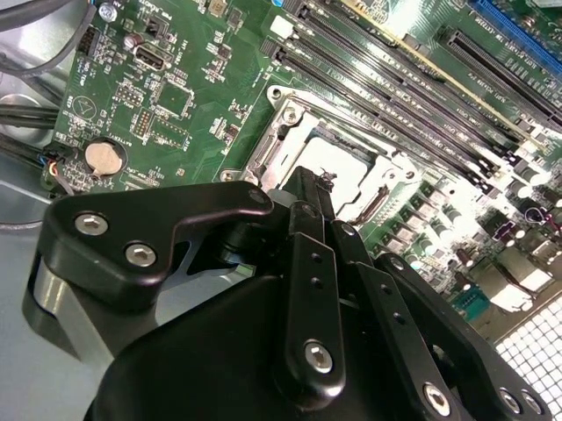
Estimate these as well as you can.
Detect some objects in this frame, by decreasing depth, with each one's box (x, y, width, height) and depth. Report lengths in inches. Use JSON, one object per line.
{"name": "gray cable", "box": [0, 113, 55, 17], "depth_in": 7.8}
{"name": "gray cable", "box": [0, 103, 59, 15], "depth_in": 7.6}
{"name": "gray cable", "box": [54, 174, 22, 22], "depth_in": 7.4}
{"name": "green motherboard", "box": [54, 0, 508, 313], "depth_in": 7.2}

